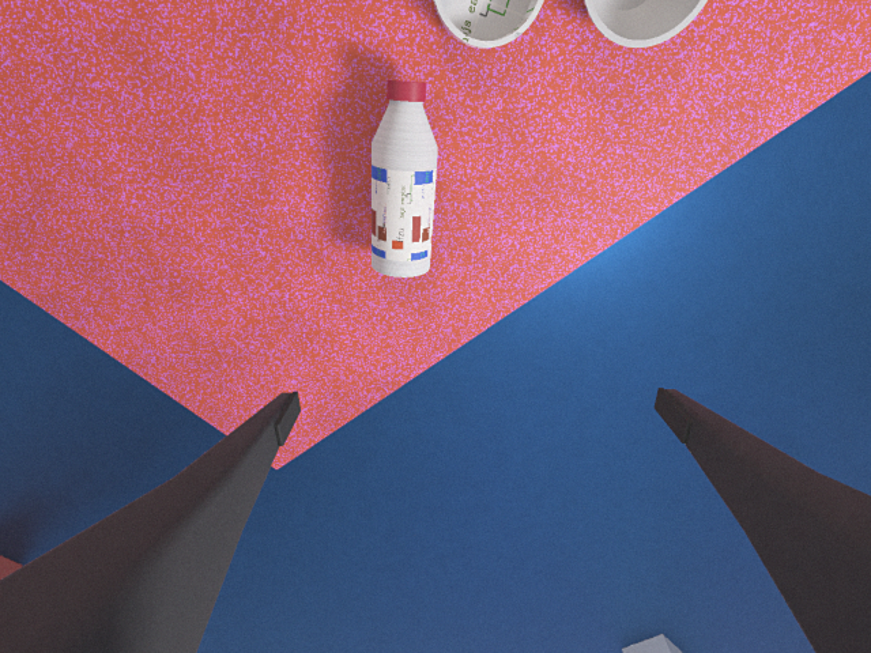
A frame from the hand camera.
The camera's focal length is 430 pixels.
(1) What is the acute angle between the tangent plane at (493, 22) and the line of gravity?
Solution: 90 deg
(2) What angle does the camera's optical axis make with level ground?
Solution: 60 deg
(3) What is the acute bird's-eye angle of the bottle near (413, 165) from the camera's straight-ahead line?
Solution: 7 deg
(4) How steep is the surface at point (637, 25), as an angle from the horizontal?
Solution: 54 deg
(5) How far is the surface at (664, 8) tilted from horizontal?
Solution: 54 deg
